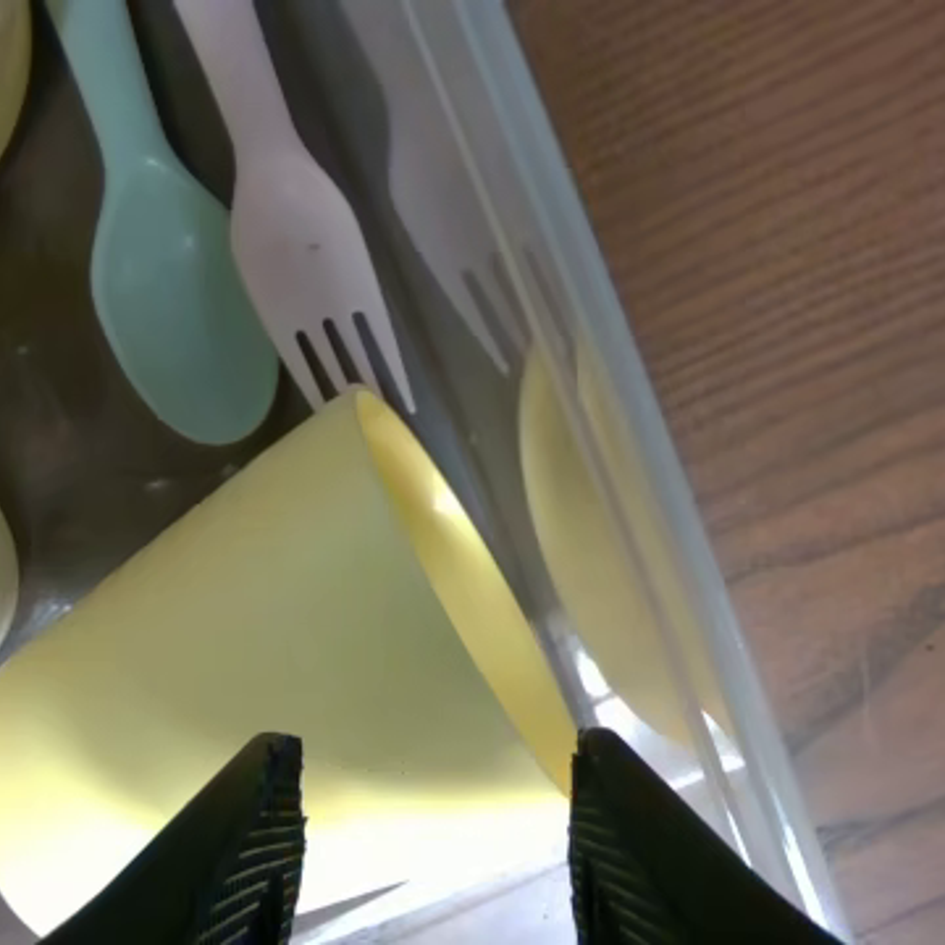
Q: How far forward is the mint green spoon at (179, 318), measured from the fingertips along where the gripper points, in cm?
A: 9.3 centimetres
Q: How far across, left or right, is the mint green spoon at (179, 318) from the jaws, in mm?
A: Left: 46 millimetres
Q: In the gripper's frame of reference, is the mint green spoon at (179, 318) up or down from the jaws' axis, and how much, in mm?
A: Up: 26 millimetres
